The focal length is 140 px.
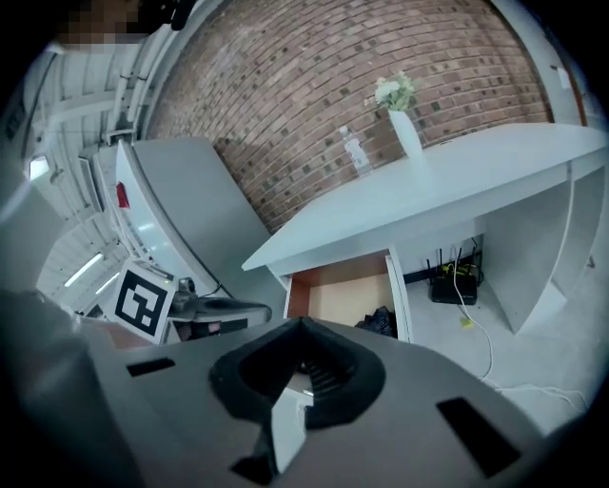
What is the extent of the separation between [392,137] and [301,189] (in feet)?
1.756

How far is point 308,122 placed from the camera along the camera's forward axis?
0.582 meters

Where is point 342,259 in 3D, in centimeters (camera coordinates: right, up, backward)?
(8.2, -2.9, -30.3)

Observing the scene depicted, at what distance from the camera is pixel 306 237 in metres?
0.282

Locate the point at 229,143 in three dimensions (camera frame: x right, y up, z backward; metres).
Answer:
(-0.473, 0.658, -0.748)

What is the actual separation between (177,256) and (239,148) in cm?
71.8

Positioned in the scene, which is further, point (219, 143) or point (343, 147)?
point (219, 143)

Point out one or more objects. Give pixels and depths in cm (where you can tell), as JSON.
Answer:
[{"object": "umbrella", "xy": [378, 322], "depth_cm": 25.7}, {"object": "black router", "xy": [456, 284]}]

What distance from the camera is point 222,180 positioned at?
73.5cm

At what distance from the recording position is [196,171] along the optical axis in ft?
1.971

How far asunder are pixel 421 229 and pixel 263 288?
0.740 meters

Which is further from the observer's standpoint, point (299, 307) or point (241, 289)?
point (241, 289)

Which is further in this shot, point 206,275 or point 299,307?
point 206,275

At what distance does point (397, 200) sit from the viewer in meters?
0.201

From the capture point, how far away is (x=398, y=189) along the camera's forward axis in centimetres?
24.0

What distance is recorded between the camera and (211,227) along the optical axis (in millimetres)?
611

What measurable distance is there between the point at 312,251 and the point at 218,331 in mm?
227

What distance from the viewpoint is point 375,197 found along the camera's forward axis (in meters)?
0.269
